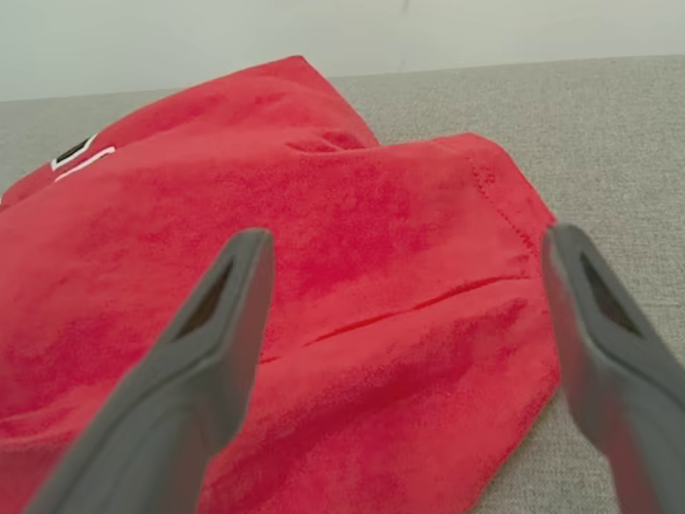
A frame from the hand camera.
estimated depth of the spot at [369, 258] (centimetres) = 22.4
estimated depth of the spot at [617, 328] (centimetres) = 8.6
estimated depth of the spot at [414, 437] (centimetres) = 19.1
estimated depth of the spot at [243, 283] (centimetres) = 10.1
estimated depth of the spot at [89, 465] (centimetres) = 7.4
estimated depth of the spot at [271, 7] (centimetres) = 65.1
